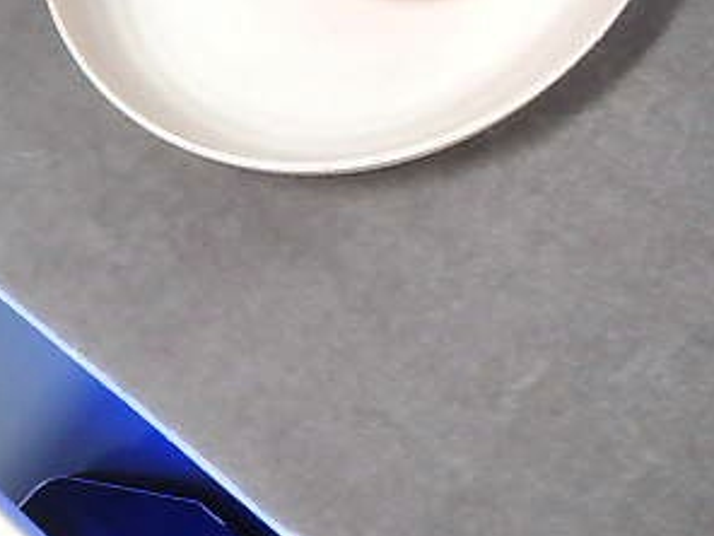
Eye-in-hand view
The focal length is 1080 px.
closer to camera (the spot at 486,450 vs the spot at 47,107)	the spot at 486,450
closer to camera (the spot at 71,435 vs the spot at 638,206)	the spot at 638,206
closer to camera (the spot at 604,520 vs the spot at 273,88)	the spot at 604,520
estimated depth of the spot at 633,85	345 mm
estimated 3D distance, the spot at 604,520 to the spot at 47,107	226 mm
